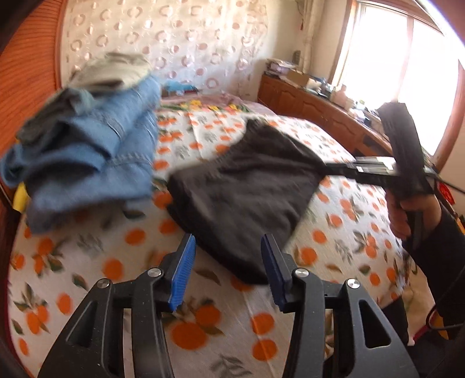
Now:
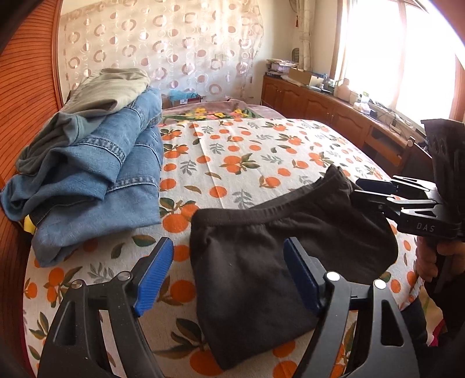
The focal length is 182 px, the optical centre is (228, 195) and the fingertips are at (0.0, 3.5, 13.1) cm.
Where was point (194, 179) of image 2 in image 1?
[185, 162]
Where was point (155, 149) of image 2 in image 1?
[152, 132]
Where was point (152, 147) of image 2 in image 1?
[149, 129]
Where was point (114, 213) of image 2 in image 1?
[109, 184]
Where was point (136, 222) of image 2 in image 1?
[129, 194]
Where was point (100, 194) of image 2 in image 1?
[99, 165]
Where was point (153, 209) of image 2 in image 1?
[146, 184]
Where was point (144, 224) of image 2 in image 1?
[137, 197]
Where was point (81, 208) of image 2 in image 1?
[79, 177]
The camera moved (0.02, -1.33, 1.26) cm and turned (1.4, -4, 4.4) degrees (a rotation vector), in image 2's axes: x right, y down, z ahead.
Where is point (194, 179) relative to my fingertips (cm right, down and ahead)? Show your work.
Match in image 1: (185, 162)
Lens distortion: small
With the camera's turn undone = (185, 162) rotated by (-1.4, 4, -4.4) degrees = (196, 170)
Disparity in y = 170 − 179 = -9 px, too small to triangulate
Depth by eye ≈ 22.7 cm
Right of the camera ≈ -4.4 cm
Down from the camera ≈ -2.1 cm
Offset = (right, down, depth) − fingertips = (-4.4, -2.1, 22.7) − (0.0, 3.5, 13.1) = (-4.4, -5.6, 9.6) cm
Would the fingertips close on that exact spot? no
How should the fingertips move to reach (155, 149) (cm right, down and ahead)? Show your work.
Match in image 1: (152, 132)
Lens distortion: too large to triangulate
Depth by eye ≈ 22.2 cm
Right of the camera ≈ -9.7 cm
Down from the camera ≈ -6.1 cm
Offset = (right, down, depth) − fingertips = (-9.7, -6.1, 22.2) − (0.0, 3.5, 13.1) = (-9.7, -9.6, 9.1) cm
Would the fingertips close on that exact spot? no
